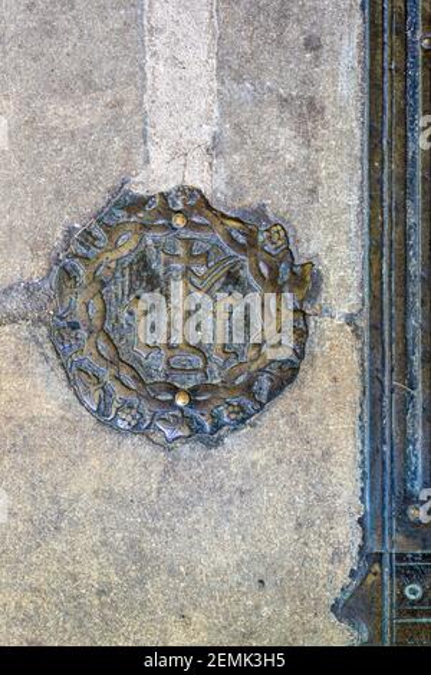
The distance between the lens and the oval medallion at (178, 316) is 0.905 metres.
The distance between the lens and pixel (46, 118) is 0.912 metres.
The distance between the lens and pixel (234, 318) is 0.905 metres.
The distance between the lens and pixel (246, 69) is 0.906 metres.
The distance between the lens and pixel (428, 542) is 0.913 metres.
